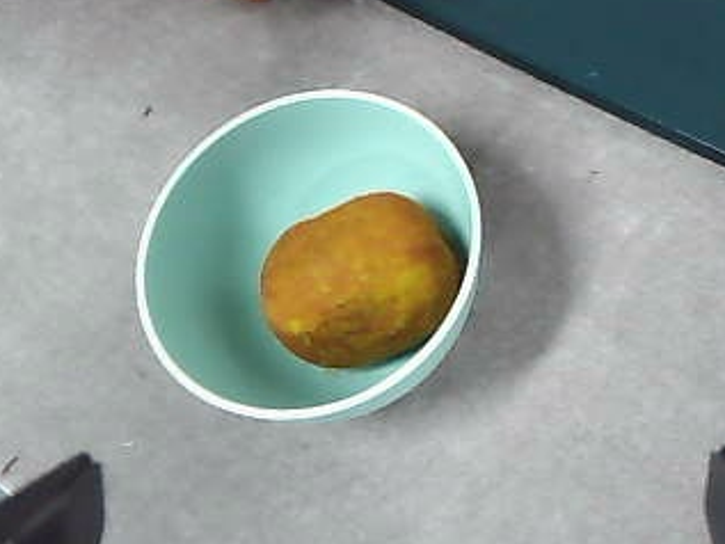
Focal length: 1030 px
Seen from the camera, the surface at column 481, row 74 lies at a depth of 41 cm.
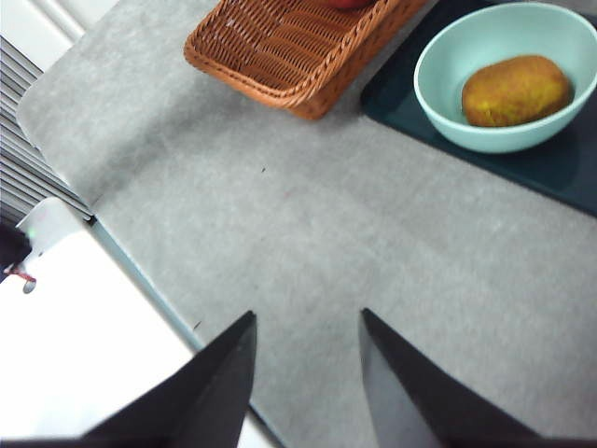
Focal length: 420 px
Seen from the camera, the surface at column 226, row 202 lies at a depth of 41 cm.
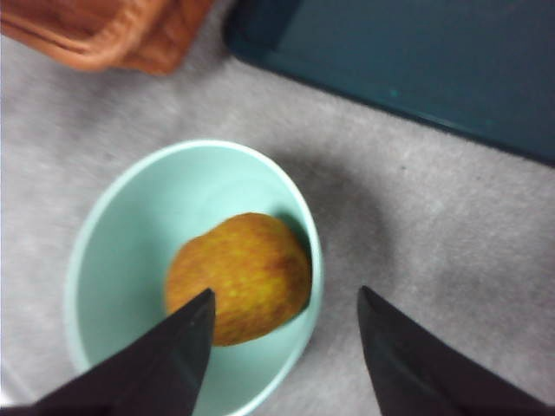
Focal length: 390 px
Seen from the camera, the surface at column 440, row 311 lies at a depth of 18 cm.
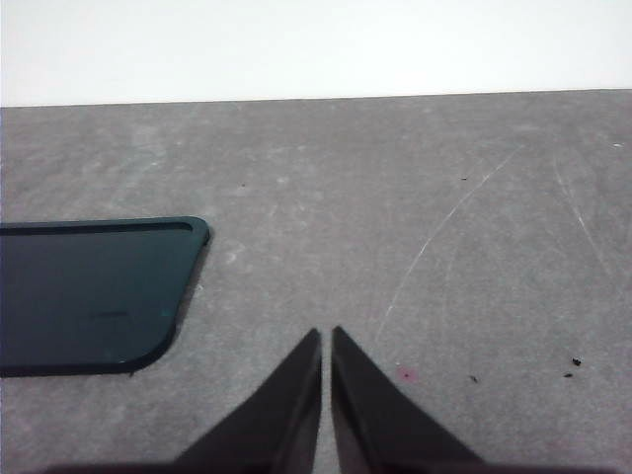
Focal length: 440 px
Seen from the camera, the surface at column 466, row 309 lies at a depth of 29 cm.
